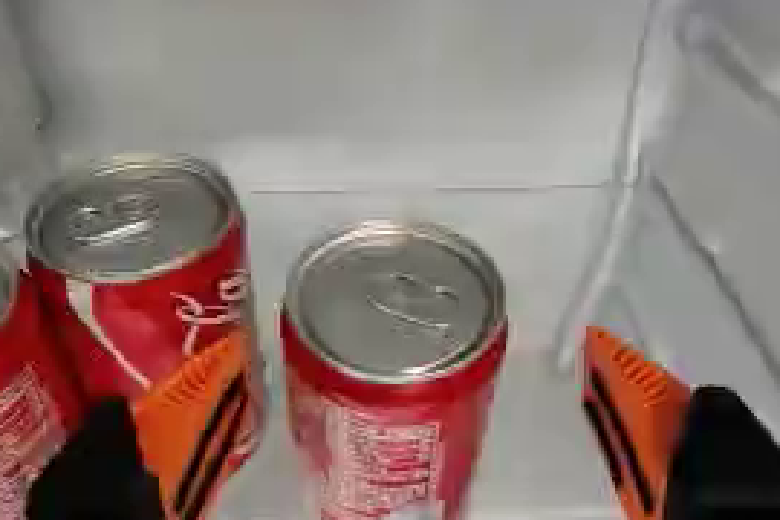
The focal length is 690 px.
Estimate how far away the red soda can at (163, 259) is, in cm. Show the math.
Physical size ~ 5.3 cm
Edges: (49, 308), (245, 224)
Apparent size = sqrt((245 - 49)**2 + (308 - 224)**2) = 213 px
Depth = focal length * physical size / apparent size = 690 * 5.3 / 213 = 17.2 cm
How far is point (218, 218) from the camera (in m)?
0.19
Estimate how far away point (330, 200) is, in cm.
38.8
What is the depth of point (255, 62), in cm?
34.2
